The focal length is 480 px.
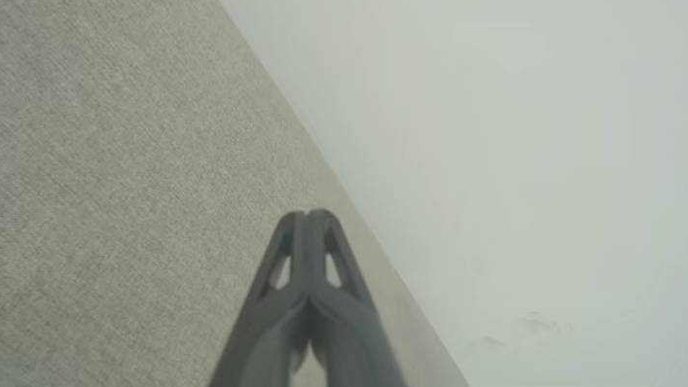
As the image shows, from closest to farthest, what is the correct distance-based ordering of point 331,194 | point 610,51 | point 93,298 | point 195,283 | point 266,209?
point 93,298 < point 195,283 < point 266,209 < point 331,194 < point 610,51

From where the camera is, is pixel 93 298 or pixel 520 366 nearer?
pixel 93 298

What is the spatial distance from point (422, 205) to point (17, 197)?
24.56 inches

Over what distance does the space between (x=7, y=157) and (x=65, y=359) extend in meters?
0.078

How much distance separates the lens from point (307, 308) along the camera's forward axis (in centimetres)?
8.0

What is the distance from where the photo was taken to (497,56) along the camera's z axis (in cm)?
59.9

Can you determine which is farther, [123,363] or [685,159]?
[685,159]

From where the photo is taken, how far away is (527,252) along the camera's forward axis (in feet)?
2.581

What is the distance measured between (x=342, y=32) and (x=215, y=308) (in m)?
0.440

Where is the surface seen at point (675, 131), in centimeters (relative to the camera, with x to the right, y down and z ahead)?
(44.5, -8.3, 64.4)

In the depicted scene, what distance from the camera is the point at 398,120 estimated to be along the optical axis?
660mm

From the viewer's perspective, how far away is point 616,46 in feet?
1.912

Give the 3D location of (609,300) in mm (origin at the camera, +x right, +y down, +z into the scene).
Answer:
(463, 187, 840)

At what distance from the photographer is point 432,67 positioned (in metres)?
0.612

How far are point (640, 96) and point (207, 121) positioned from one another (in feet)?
1.880

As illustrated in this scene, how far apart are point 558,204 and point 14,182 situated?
71.3 centimetres

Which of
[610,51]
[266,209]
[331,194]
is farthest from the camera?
[610,51]

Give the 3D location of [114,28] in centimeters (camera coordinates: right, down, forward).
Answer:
(-12.3, -8.8, 24.9)

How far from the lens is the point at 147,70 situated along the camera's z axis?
0.263m

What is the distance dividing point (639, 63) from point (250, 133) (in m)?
0.514

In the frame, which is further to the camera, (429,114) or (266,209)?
(429,114)

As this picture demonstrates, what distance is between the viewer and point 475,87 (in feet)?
2.050

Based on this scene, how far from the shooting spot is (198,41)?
0.329 meters
